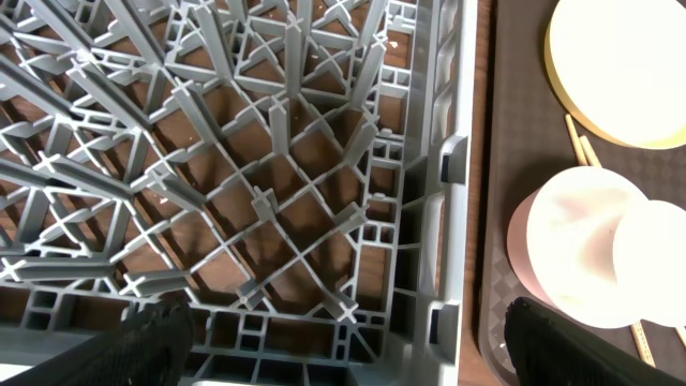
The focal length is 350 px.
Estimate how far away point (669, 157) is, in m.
0.343
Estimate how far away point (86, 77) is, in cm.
18.6
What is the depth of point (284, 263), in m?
0.264
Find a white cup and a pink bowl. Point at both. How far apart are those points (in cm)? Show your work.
White cup: at (654, 263), depth ≈ 21.0 cm
Pink bowl: at (563, 247), depth ≈ 23.8 cm
Offset in the image plane ≈ 3.9 cm
Depth offset = 23.8 − 21.0 = 2.8 cm
Straight-line distance = √(offset in the image plane² + depth offset²) = √(3.9² + 2.8²) = 4.8 cm
